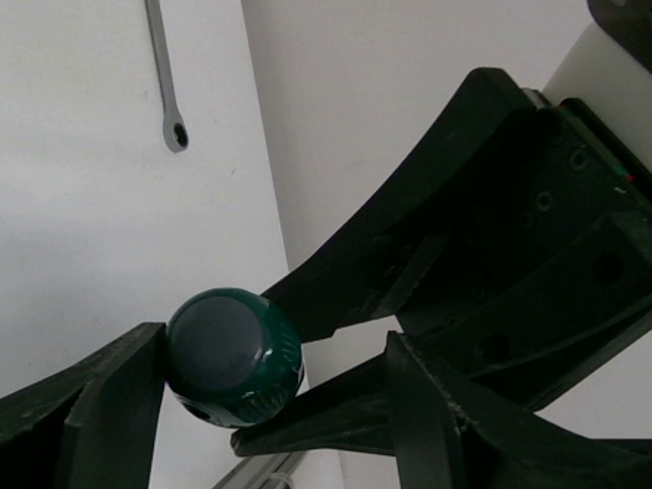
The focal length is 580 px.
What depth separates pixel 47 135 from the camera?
17.09 inches

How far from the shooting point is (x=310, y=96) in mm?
882

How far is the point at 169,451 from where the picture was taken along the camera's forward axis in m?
0.506

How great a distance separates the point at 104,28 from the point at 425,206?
1.521 feet

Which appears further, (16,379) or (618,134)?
(16,379)

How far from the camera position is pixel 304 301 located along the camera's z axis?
7.18 inches

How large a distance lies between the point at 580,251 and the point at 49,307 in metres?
0.375

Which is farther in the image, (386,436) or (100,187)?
(100,187)

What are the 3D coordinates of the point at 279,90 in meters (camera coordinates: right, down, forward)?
(-0.072, -0.236, 0.899)

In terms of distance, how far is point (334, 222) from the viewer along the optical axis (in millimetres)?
882

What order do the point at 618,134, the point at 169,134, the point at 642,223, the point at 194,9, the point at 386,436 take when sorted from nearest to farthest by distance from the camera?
the point at 642,223 < the point at 618,134 < the point at 386,436 < the point at 169,134 < the point at 194,9

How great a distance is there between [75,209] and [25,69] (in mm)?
109

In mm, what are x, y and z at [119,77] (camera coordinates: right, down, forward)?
(-192, -155, 534)

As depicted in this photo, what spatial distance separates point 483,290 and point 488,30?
27.45 inches

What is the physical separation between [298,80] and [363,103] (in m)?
0.110

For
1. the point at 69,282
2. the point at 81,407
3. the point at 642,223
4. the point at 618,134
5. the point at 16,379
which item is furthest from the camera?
the point at 69,282

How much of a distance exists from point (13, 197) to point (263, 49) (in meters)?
0.589

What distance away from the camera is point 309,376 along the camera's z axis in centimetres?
90.5

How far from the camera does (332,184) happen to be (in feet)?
2.885

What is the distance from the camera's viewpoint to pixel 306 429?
0.162 meters

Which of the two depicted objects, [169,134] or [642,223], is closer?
[642,223]

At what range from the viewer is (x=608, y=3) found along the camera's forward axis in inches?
5.78

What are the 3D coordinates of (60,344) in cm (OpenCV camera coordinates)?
(-19.4, 7.3, 40.8)
